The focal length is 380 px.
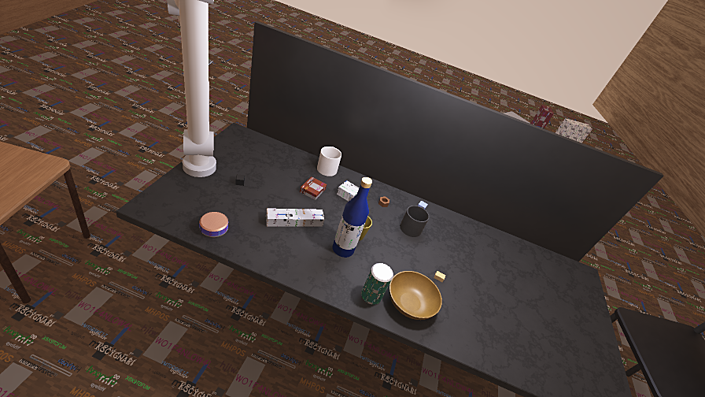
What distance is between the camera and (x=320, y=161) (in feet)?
4.983

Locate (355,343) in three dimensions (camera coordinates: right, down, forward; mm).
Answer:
(13, 687, 1791)

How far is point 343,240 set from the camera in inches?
47.04

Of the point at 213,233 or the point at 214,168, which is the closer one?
the point at 213,233

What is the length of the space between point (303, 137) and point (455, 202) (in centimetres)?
76.5

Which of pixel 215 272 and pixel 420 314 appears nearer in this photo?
pixel 420 314

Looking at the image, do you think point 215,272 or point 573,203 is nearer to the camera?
point 573,203

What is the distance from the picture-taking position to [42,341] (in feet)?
4.838

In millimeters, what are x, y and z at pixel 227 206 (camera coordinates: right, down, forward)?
(-427, 28, 1282)

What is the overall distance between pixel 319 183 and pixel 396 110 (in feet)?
1.458

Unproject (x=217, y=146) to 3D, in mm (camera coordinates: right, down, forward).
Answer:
(-542, -210, 1513)

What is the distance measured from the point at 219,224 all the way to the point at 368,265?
0.492 meters

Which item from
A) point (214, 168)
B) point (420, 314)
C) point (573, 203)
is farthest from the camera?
point (573, 203)

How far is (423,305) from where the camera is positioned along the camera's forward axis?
3.842 feet

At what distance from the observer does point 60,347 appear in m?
1.474

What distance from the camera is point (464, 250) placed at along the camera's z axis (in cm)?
141.0

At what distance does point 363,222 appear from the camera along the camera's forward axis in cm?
115.4

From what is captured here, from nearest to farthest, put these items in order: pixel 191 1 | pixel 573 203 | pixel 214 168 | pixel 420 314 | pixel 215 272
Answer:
pixel 191 1 < pixel 420 314 < pixel 214 168 < pixel 573 203 < pixel 215 272

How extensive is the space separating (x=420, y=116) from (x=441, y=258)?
1.905 feet

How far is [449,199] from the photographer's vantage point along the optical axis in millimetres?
1721

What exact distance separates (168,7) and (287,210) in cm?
73.0

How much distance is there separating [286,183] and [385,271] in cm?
57.3

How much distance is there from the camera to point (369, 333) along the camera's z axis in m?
1.847
